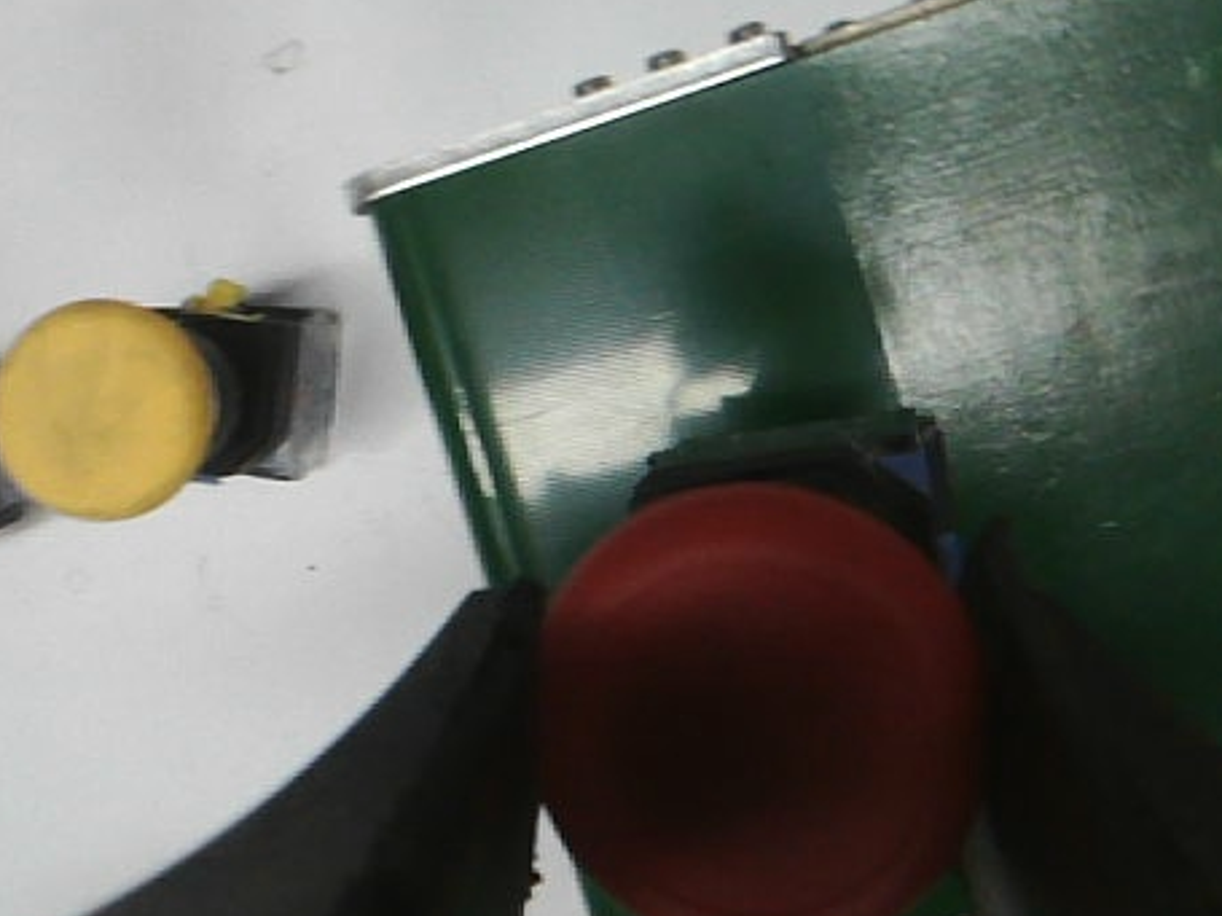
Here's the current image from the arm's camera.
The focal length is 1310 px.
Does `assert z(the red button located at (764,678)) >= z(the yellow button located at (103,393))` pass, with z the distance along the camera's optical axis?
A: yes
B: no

B

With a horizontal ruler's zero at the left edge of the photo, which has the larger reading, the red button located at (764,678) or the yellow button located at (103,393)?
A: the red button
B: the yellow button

A

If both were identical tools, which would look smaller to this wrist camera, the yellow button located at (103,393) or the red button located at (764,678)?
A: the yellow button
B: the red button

A

